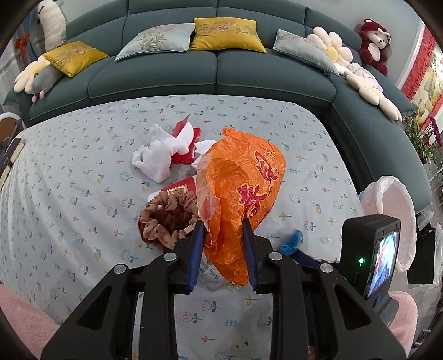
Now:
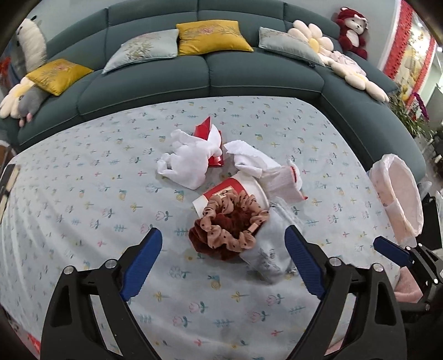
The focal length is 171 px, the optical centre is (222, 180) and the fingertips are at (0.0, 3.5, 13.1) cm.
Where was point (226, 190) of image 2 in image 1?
[179, 188]
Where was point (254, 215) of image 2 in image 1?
[193, 217]
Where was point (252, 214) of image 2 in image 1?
[192, 216]
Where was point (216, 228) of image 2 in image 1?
[151, 222]
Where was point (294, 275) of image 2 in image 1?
[237, 288]
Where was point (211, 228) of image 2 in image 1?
[147, 220]
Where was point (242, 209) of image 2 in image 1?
[185, 209]
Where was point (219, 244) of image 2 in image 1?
[152, 237]
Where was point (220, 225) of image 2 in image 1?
[158, 219]
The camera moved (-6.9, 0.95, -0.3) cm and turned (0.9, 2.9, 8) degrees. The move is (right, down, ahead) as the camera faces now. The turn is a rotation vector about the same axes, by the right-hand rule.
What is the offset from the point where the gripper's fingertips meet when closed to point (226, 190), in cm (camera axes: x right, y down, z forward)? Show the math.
Match in image 1: (179, 188)
Lens distortion: small
With the camera's turn undone = (179, 188) rotated by (-0.9, -2.9, -8) degrees = (171, 197)
Shift in x = 171 - 226 = -55 px
Pixels from centre = 171 - 222 = -51 px
Depth = (focal length * move right - pixels from centre * move ahead) / shift = (171 * (-6.9) - (-51) * (-0.3)) / (-55) = (-1179.9 - 15.3) / (-55) = -1195.2 / (-55) = 21.7 cm
Right of the camera = (x - centre x) * depth / focal length = (226 - 222) * 21.7 / 171 = 0.5 cm
Down from the camera = (y - centre y) * depth / focal length = (190 - 180) * 21.7 / 171 = 1.3 cm
Offset = (right, down, depth) - fingertips = (0.5, 1.3, 21.7) - (0.0, 3.5, 13.1) = (0.5, -2.2, 8.6) cm
Would the fingertips close on that exact spot? no
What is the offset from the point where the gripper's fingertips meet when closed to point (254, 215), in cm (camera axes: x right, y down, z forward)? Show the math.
Match in image 1: (193, 217)
Lens distortion: small
With the camera's turn undone = (193, 217) rotated by (-0.9, -2.9, -8) degrees = (190, 225)
Shift in x = 190 - 254 = -64 px
Pixels from centre = 190 - 222 = -32 px
Depth = (focal length * move right - pixels from centre * move ahead) / shift = (171 * (-6.9) - (-32) * (-0.3)) / (-64) = (-1179.9 - 9.6) / (-64) = -1189.5 / (-64) = 18.6 cm
Right of the camera: about 3.6 cm
Down from the camera: about 3.9 cm
Offset = (right, down, depth) - fingertips = (3.6, 3.9, 18.6) - (0.0, 3.5, 13.1) = (3.6, 0.4, 5.5) cm
Would the fingertips close on that exact spot? no
